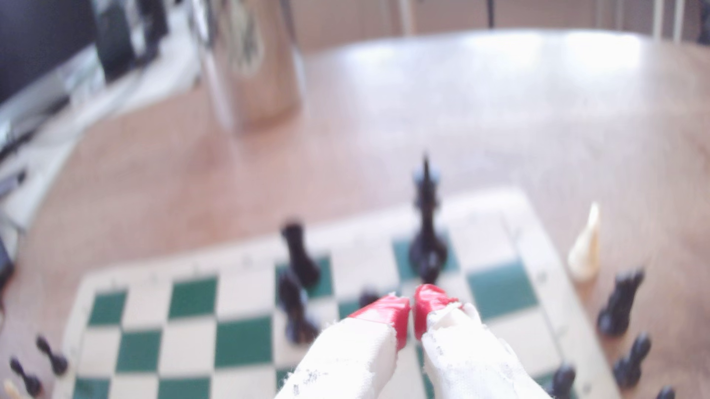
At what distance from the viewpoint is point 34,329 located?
245 mm

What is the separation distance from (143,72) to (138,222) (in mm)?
473

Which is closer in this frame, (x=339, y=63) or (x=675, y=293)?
(x=675, y=293)

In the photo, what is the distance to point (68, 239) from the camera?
1.093 feet

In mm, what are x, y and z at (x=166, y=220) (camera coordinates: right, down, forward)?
(-166, 10, 336)

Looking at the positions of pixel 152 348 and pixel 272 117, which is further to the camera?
pixel 272 117

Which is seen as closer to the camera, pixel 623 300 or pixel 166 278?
pixel 623 300

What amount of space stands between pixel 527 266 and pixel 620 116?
231 mm

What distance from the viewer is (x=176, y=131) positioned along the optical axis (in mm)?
457

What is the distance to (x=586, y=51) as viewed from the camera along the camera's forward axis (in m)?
0.510

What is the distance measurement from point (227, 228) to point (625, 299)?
0.879ft

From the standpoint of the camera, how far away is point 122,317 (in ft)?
0.842

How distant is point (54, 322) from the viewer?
0.252 metres

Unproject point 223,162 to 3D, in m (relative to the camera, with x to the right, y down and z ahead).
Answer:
(-0.134, -0.041, 0.389)

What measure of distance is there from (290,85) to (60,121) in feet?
1.720

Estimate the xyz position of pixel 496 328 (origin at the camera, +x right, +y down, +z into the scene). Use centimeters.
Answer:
(6.5, 6.4, 22.6)

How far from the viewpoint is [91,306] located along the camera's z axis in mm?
266

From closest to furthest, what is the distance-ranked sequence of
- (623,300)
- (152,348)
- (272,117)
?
(623,300) → (152,348) → (272,117)

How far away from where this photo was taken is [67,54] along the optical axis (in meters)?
0.524

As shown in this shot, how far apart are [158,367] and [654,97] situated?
52.7cm

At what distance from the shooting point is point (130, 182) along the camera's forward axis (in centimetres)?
39.1

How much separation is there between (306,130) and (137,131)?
24.0 cm

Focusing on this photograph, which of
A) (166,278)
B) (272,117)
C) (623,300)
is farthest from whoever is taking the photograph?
(272,117)
